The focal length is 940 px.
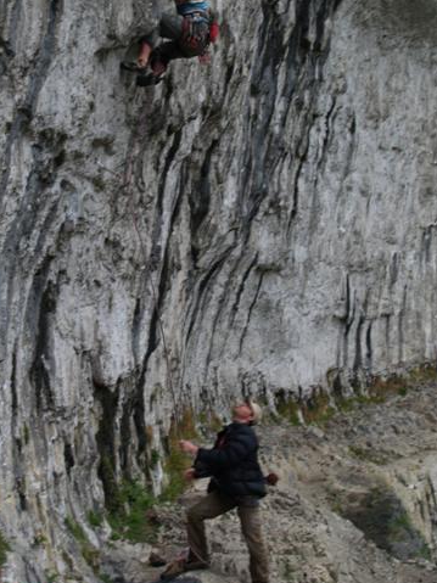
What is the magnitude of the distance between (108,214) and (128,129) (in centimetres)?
93

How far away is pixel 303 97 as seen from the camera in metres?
15.5

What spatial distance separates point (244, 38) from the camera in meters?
12.3

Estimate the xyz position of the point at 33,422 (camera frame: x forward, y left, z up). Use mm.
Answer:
(8597, 1678, -1190)

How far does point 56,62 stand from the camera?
770 centimetres

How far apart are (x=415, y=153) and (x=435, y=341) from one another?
4.22 m

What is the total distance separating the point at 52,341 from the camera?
29.8 feet

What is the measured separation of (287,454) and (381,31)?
8559 millimetres

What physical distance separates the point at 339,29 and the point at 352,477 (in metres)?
7.86

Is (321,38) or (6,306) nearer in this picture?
(6,306)

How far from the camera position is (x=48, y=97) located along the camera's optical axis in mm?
7764

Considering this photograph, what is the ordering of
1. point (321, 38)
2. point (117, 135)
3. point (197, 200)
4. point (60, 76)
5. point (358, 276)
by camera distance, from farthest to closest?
point (358, 276) → point (321, 38) → point (197, 200) → point (117, 135) → point (60, 76)

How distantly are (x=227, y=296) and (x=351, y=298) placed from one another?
14.0 feet

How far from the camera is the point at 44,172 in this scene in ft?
27.1

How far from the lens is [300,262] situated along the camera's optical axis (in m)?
16.9

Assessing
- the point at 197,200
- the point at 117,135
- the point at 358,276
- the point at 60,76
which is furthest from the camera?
the point at 358,276

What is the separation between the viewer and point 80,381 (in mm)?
9685

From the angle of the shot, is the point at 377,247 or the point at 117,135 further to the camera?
the point at 377,247

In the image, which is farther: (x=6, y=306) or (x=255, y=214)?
(x=255, y=214)

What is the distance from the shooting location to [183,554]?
913cm

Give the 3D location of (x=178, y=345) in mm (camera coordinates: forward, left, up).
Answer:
(13343, 568, -756)

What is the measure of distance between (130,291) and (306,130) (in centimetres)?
630

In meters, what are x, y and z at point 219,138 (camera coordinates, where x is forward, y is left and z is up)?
(12.76, -0.02, 2.10)
